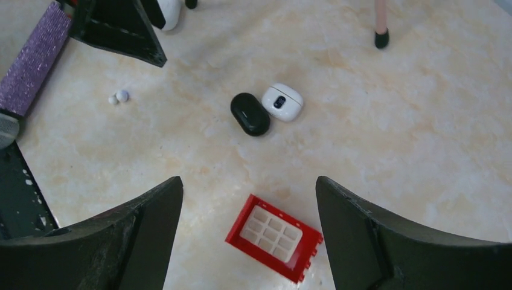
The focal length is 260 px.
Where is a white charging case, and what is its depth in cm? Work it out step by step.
Pixel: (283, 101)
Edge pixels: (266, 91), (298, 113)
Apparent span = √((298 − 266)² + (113 − 91)²) = 39 px
Physical span ≈ 5.3 cm
Distance from the camera = focal length × physical span / apparent span = 260 × 5.3 / 39 = 35.3 cm
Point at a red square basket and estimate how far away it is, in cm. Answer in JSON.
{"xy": [272, 237], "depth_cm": 33.4}
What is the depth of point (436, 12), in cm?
39.2
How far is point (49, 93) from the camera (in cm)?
40.6
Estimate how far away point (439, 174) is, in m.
0.339
